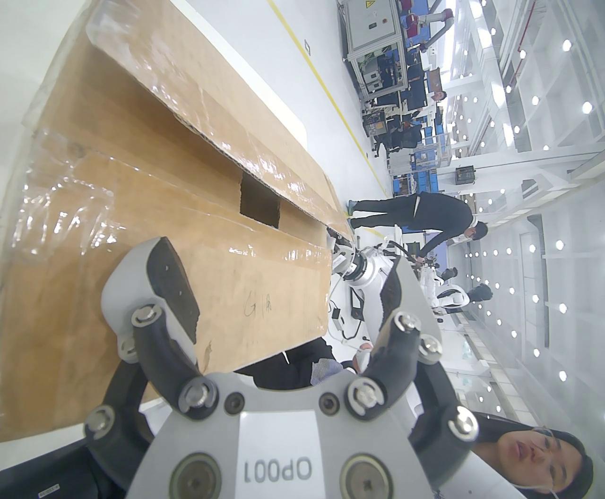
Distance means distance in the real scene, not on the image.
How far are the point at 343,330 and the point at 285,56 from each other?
2947mm

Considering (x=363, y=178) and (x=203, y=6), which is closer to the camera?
(x=203, y=6)

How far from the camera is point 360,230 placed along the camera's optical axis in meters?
3.731

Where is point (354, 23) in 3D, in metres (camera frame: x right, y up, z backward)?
(1.113, 3.675, -3.500)

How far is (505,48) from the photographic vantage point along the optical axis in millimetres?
4800

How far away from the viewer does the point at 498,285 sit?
681.7 cm

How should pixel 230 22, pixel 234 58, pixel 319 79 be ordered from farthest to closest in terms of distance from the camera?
pixel 319 79, pixel 230 22, pixel 234 58

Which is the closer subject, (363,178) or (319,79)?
(319,79)

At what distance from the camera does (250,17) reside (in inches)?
59.69

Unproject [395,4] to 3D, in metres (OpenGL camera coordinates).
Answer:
(1.716, 3.830, -3.234)

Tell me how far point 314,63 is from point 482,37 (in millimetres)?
6213

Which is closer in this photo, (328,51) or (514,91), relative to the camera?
(328,51)

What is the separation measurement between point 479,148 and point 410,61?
4.482m

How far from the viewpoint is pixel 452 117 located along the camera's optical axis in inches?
256.14

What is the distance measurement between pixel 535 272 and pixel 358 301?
6.416m

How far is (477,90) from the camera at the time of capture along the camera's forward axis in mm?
5886

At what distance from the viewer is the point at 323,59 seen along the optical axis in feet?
9.084

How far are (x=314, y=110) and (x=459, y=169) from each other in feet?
22.552

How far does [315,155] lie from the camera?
2.397 meters

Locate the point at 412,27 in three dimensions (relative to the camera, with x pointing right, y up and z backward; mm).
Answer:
(2007, 3508, -3336)

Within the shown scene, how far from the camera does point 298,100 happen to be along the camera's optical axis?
210.6 cm

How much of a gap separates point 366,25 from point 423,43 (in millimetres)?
1103

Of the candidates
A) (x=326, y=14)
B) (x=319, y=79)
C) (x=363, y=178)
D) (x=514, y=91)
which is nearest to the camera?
(x=319, y=79)
